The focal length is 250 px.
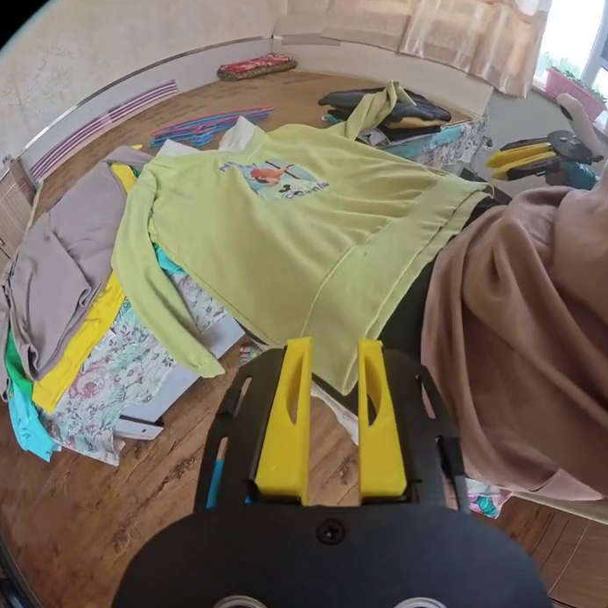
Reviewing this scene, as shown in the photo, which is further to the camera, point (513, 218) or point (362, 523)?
point (513, 218)

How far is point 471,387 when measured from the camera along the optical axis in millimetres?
154

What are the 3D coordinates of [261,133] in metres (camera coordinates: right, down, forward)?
(-0.123, -0.441, 0.565)

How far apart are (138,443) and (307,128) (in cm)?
114.4

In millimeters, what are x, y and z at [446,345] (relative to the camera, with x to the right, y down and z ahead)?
(117, 32, 179)

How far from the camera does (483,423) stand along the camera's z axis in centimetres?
13.9

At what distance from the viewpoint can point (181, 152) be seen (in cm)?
49.4

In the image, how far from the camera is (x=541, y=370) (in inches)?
4.11

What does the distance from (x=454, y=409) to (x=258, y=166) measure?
530mm

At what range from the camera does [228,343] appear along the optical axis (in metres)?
0.767

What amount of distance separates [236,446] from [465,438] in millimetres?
179

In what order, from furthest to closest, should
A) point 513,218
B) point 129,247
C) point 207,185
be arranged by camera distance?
point 207,185 > point 129,247 > point 513,218

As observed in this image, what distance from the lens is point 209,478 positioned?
0.059 meters

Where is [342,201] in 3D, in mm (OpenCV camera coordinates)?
(63, -182, 417)

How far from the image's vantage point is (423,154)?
76.9 centimetres

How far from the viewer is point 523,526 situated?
0.419m

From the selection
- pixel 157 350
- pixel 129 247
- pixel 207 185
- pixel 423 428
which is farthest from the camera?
pixel 157 350

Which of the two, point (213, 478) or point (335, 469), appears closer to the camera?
point (213, 478)

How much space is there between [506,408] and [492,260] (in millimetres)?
117

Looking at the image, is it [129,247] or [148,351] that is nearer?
[129,247]

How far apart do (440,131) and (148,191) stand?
3.056 ft

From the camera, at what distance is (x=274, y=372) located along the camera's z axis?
9.6cm

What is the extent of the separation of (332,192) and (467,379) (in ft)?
1.317
